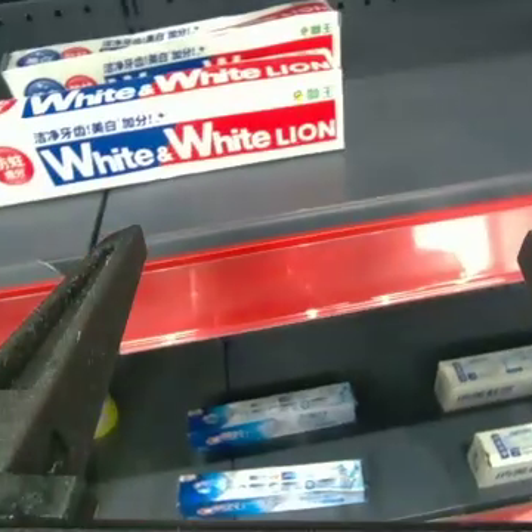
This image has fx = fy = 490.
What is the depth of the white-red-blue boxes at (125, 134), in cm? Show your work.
Real size ≈ 5.0 cm
Opposite edges: (118, 85), (134, 184)
Apparent size = √((134 - 118)² + (184 - 85)²) = 100 px
Depth = focal length × real size / apparent size = 490 × 5.0 / 100 = 24.5 cm
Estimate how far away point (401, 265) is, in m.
0.23
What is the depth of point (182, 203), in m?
0.24
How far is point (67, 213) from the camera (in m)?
0.24
